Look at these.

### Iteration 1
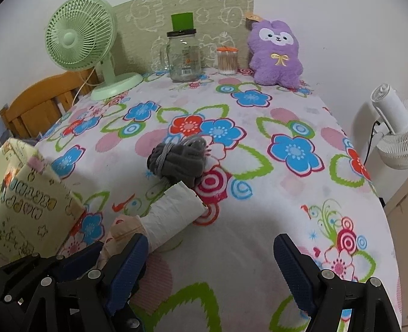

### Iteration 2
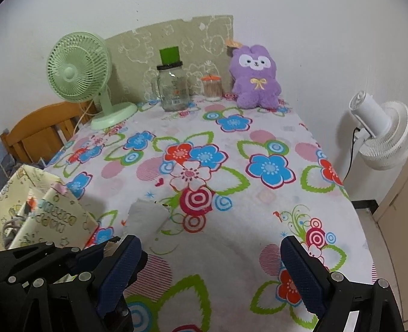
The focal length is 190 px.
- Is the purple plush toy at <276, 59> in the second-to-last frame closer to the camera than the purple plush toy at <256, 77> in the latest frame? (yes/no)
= yes

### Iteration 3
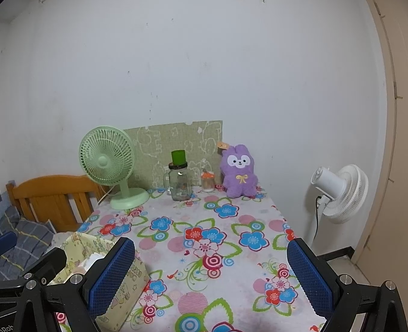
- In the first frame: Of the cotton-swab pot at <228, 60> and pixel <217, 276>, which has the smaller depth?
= pixel <217, 276>
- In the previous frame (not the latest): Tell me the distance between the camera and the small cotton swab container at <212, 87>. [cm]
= 52.9
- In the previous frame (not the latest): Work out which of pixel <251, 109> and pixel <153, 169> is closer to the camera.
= pixel <153, 169>
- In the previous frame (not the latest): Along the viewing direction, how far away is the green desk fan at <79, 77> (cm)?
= 36.7
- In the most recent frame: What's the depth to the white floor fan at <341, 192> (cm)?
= 65.0
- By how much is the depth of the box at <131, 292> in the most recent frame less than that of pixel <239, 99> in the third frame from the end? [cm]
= 8.5
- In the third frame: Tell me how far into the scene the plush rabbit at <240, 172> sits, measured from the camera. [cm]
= 70.6
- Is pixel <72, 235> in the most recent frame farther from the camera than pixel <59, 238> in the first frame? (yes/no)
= yes
